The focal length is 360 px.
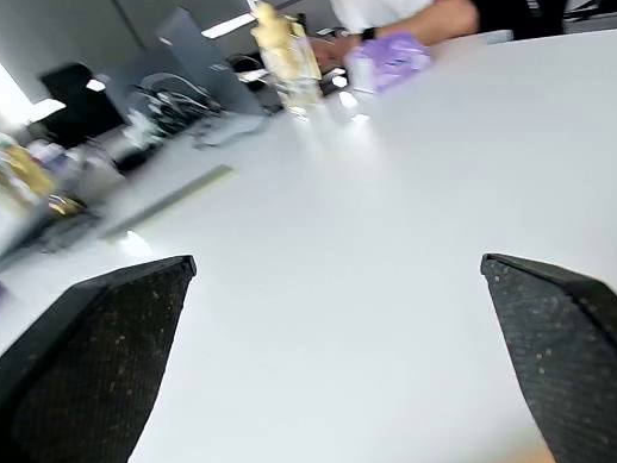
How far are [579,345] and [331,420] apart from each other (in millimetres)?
167

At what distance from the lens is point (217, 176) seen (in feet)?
2.342

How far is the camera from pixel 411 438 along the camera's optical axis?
0.572ft

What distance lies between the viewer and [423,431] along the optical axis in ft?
0.574

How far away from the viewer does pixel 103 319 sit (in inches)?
2.55

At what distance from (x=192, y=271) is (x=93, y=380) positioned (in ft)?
0.138

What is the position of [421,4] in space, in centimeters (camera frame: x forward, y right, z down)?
(80.7, 25.1, -50.6)

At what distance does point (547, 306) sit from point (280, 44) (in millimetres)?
694

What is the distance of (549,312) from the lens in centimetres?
6.7

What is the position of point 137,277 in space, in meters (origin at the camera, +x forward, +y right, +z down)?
(0.077, -0.036, 0.010)

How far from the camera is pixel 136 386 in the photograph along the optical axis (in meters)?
0.073

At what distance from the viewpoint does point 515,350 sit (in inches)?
3.17

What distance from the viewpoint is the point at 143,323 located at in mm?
77

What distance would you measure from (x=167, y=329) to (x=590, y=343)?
8.5 centimetres

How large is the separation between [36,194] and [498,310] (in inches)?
34.78

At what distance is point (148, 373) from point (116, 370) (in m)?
0.012

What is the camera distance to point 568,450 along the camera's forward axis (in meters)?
0.062

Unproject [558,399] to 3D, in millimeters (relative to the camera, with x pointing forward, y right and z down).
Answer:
(65, 47, 32)
